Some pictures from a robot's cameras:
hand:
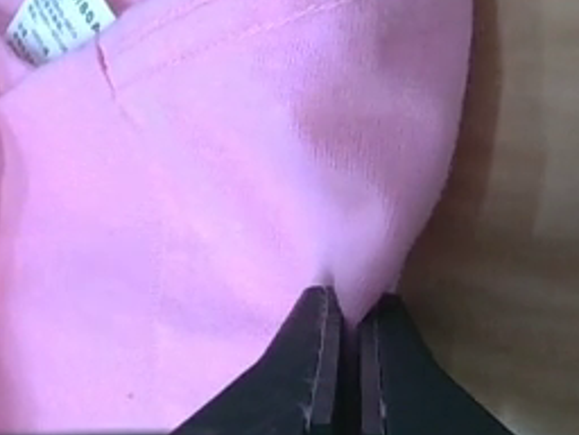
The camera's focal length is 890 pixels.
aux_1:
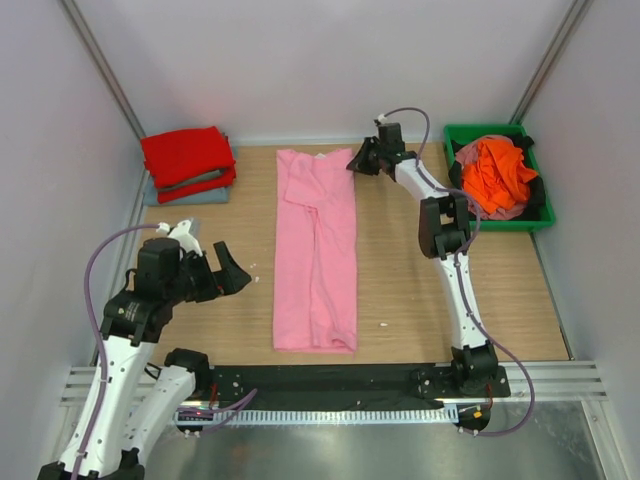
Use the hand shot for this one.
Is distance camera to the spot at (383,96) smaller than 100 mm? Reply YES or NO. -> NO
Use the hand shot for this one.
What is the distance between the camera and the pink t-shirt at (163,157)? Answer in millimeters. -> 175 mm
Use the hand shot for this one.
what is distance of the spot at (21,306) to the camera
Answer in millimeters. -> 221 mm
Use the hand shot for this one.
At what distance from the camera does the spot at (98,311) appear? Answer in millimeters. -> 201 mm
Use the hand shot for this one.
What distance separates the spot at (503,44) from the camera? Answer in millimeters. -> 137 mm
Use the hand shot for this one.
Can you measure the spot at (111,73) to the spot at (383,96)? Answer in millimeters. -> 66 mm
